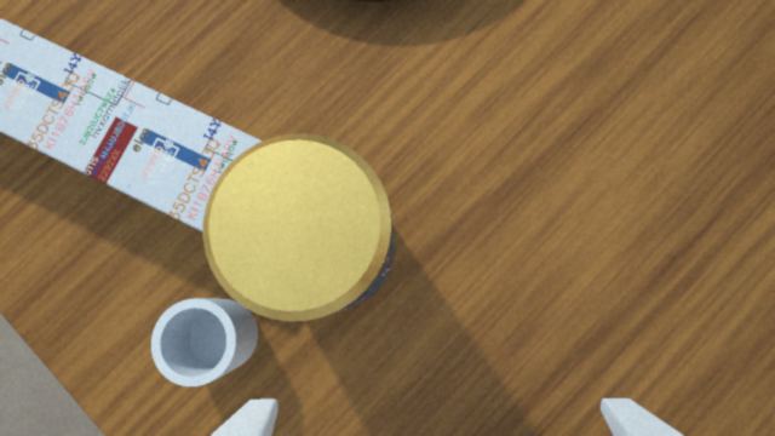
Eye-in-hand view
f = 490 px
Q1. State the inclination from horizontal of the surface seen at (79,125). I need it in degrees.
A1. about 0°

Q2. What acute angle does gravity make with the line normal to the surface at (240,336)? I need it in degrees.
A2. about 89°

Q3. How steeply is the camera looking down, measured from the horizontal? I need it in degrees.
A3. about 81°

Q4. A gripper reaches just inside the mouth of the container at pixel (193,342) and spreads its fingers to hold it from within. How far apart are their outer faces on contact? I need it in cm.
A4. about 3.4 cm

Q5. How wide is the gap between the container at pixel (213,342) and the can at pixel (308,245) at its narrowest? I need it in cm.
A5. about 2.4 cm

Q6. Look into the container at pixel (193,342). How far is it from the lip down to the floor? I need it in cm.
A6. about 3.3 cm

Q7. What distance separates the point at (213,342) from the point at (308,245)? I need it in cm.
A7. about 13.3 cm

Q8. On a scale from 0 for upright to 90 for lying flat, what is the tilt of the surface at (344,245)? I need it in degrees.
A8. about 90°

